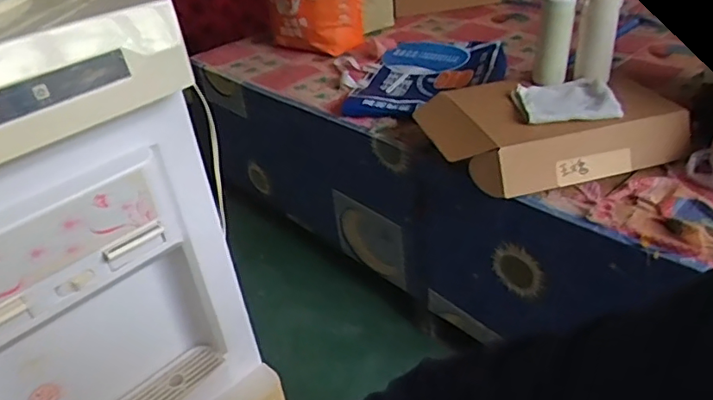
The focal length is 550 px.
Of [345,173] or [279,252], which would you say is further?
[279,252]

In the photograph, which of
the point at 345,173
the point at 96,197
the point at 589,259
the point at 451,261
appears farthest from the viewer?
the point at 345,173

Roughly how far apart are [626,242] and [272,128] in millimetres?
959

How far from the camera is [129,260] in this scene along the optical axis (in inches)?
19.25

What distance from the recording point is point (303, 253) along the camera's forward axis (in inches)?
63.30

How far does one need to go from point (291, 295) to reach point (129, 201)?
98.0 centimetres

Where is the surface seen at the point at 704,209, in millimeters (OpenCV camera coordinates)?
(518, 13, 821)

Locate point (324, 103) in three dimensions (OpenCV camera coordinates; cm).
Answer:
(-7.4, -22.8, 129.8)

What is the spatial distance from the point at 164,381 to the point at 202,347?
5.4cm

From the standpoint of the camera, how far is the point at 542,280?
0.941 metres

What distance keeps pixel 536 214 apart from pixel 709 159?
0.919ft

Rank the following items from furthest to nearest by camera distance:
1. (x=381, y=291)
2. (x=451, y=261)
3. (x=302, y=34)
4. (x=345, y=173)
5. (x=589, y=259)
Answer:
(x=302, y=34), (x=381, y=291), (x=345, y=173), (x=451, y=261), (x=589, y=259)

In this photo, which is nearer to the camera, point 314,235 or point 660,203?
point 660,203

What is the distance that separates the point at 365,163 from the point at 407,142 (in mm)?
129

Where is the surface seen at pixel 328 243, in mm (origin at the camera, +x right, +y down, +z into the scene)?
(-76, 119, 1507)

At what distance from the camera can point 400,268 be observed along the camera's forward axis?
4.222 ft

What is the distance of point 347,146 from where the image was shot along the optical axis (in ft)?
4.076

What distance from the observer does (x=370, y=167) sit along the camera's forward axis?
1.184 m

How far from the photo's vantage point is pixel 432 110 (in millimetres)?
1007

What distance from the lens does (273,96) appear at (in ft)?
4.637

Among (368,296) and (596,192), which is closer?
(596,192)

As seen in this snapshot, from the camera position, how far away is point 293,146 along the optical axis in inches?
57.22

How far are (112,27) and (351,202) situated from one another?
944mm
